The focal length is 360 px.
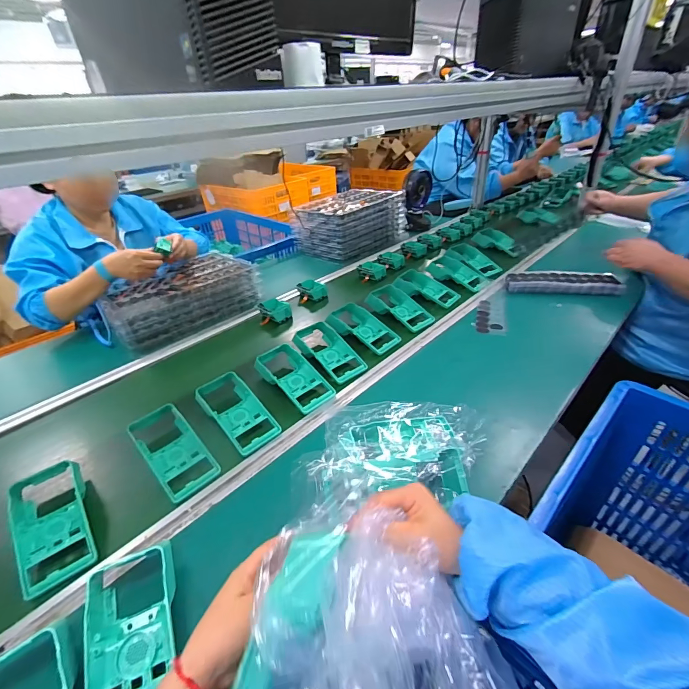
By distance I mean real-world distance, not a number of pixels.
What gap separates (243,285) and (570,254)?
107.1 centimetres

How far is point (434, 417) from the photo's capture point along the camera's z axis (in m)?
0.583

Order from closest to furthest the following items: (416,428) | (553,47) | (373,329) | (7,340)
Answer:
(416,428)
(373,329)
(553,47)
(7,340)

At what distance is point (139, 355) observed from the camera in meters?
0.858

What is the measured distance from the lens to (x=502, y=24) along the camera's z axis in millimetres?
842

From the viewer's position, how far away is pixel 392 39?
78.8cm

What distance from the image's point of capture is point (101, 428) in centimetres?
77.5

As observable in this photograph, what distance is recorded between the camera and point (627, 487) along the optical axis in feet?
2.272

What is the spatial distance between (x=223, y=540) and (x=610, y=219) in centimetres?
160.8

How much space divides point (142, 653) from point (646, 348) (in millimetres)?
1348

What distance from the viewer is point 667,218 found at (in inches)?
39.11

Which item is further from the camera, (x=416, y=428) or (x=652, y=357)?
(x=652, y=357)

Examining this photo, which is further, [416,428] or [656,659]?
[416,428]

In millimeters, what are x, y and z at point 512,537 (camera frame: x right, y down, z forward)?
(149, 171, 319)

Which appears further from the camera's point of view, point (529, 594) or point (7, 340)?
point (7, 340)

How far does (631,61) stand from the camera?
46.11 inches

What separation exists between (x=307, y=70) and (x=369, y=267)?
669 millimetres

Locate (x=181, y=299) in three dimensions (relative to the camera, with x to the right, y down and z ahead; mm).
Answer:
(-408, -113, 899)

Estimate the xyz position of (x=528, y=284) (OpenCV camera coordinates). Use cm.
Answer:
(50.1, -16.4, 97.9)

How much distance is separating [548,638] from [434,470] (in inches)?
8.10

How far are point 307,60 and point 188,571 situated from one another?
711mm

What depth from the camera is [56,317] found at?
89.0 centimetres

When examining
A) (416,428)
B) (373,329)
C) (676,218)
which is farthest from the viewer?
(676,218)
